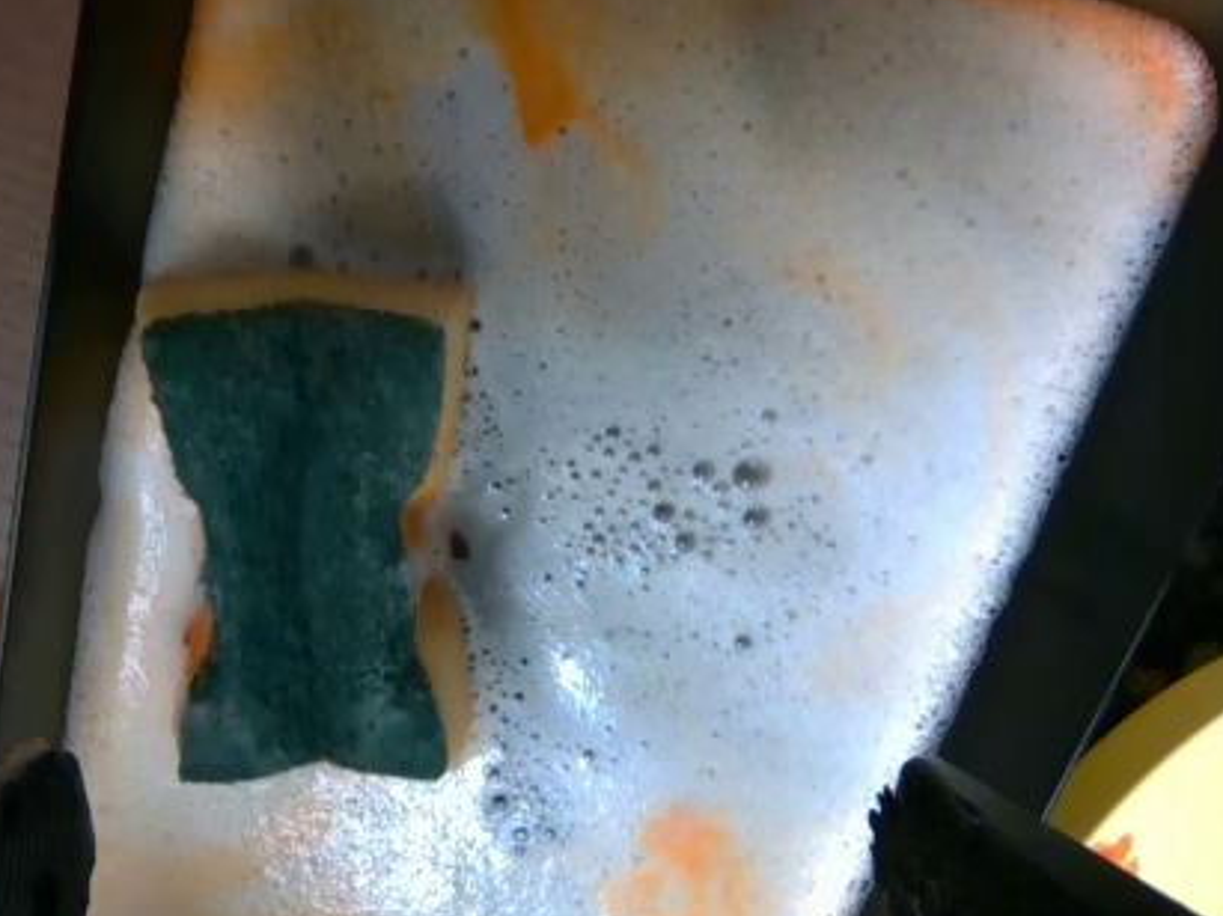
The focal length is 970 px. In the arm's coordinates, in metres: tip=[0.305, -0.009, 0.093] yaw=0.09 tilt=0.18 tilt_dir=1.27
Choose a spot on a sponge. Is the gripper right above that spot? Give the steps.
Sponge: at (307, 533)
Where the gripper would land: (447, 494)
Gap right in the picture: about -0.025 m
Gap up in the picture: about 0.000 m
Picture right, in the arm's axes = (cos(yaw), sin(yaw)) = (cos(0.09), sin(0.09)) = (0.996, 0.090)
Picture up, in the arm's axes = (-sin(yaw), cos(yaw)) = (-0.090, 0.996)
Move = gap right * picture right + gap up * picture up = -0.025 * (0.996, 0.090) + 0.000 * (-0.090, 0.996) = (-0.025, -0.002) m
Goal = tip + move = (0.305, -0.009) + (-0.025, -0.002) = (0.280, -0.011) m
Distance to move = sqrt((-0.025)^2 + (-0.002)^2) = 0.025 m
Lined up (within 0.02 m)? 0.025 >= 0.02, so no
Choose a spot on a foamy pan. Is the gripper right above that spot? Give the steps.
Foamy pan: at (870, 284)
Where the gripper would land: (447, 494)
Gap right in the picture: about 0.079 m
Gap up in the picture: about 0.041 m
Picture right, in the arm's axes = (cos(yaw), sin(yaw)) = (cos(0.09), sin(0.09)) = (0.996, 0.090)
Picture up, in the arm's axes = (-sin(yaw), cos(yaw)) = (-0.090, 0.996)
Move = gap right * picture right + gap up * picture up = 0.079 * (0.996, 0.090) + 0.041 * (-0.090, 0.996) = (0.075, 0.048) m
Goal = tip + move = (0.305, -0.009) + (0.075, 0.048) = (0.380, 0.039) m
Distance to move = sqrt(0.075^2 + 0.048^2) = 0.089 m
Lined up (within 0.02 m)? 0.089 >= 0.02, so no
